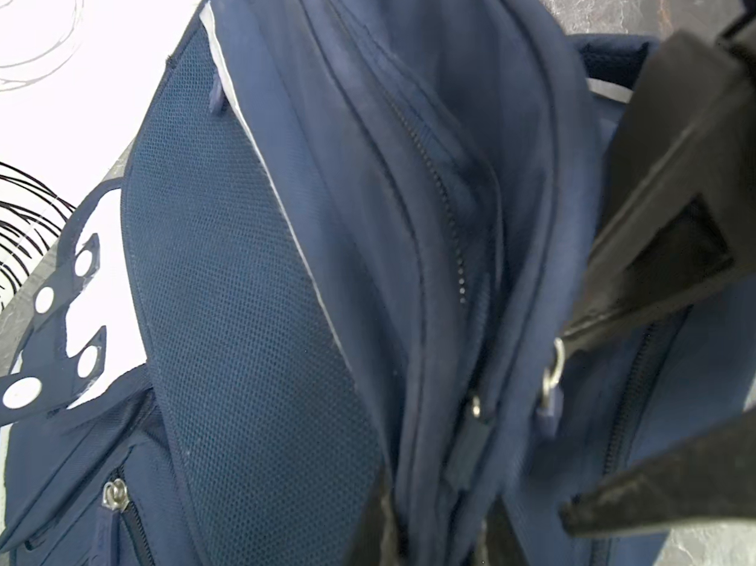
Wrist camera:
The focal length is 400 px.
If you covered the half of the photo that doesn't show the zip slider at pixel 114,496, which half would stay visible, right or left? Answer: left
Which side of the gripper, from the camera's view, would an incorrect description put the zip slider at pixel 114,496 on, left or right? Answer: right
